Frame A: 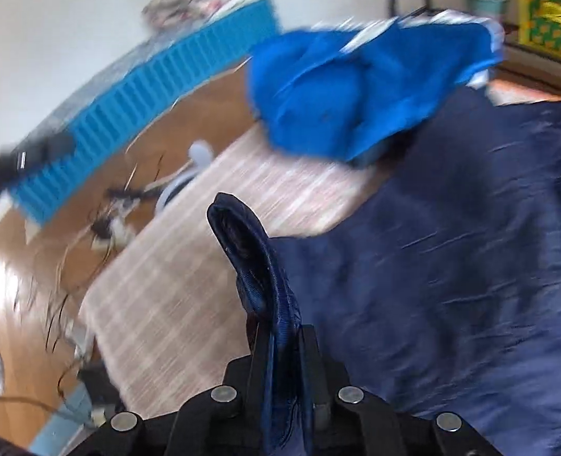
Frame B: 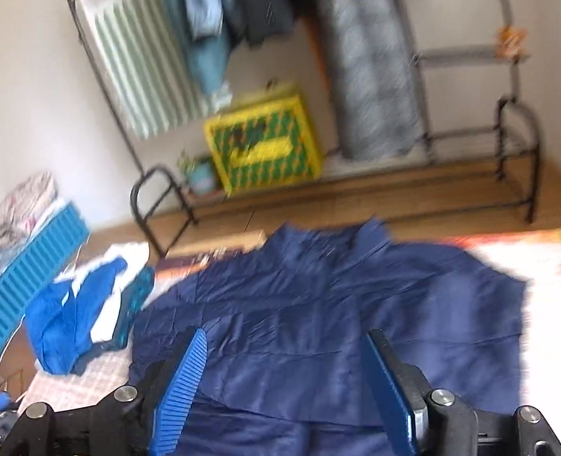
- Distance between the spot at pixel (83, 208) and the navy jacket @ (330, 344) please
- 211.1 cm
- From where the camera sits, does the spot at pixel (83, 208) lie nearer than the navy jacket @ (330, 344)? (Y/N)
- N
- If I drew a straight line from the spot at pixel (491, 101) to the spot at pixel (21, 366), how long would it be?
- 242.6 cm
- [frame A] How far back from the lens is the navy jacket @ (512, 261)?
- 17.5 cm
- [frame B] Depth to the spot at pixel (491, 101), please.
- 104.0 cm
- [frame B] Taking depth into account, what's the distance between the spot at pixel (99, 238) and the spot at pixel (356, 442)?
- 203.1 cm
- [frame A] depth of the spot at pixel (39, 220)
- 129.3 cm
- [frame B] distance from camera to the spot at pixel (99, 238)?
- 185.4 cm
